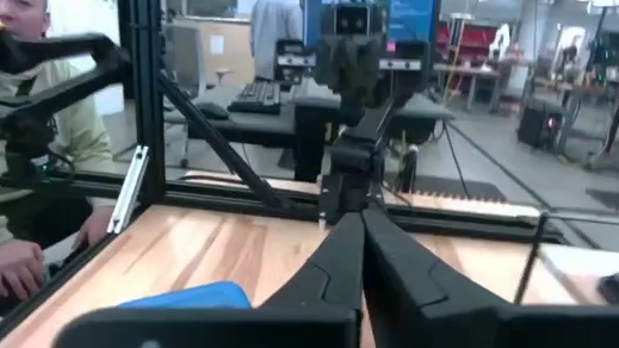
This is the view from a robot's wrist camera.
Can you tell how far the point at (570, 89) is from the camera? 146.2 inches
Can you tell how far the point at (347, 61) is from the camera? 17.2 inches
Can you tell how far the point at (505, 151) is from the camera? 150.2 inches
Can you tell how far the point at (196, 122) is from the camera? 25.0 inches
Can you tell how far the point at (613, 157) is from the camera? 139.3 inches
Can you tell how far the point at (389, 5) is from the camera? 35.8 inches
